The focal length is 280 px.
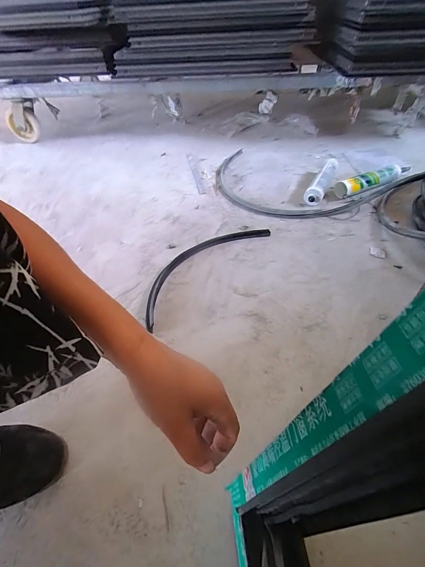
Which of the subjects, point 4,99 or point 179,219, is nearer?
point 179,219

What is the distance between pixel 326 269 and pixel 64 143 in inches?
48.95

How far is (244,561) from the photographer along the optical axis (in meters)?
0.288

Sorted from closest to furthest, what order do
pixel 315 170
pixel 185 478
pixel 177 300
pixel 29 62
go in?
1. pixel 185 478
2. pixel 177 300
3. pixel 315 170
4. pixel 29 62

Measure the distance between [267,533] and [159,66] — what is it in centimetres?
131.0

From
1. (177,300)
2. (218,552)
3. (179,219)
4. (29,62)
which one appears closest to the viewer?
(218,552)

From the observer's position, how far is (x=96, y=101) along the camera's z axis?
179.6cm

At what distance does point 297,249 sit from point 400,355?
0.593 m

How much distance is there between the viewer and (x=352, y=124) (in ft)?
4.407

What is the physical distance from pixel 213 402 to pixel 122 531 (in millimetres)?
232

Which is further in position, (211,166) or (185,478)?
(211,166)

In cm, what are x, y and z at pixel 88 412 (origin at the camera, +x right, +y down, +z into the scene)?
(-18.9, 19.5, 43.0)

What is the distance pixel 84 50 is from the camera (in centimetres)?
111.6

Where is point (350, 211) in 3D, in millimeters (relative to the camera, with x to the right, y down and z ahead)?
(377, -198, 775)

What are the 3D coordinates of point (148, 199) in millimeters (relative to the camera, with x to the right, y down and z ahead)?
(-197, -261, 877)

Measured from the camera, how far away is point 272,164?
40.68 inches

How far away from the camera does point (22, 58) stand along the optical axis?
114.6cm

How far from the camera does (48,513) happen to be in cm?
34.8

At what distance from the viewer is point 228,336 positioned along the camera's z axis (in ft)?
1.684

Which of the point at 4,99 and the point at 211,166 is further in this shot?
the point at 4,99

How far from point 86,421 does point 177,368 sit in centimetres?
27.0

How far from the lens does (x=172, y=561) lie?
1.027 feet

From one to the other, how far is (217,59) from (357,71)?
0.482 meters
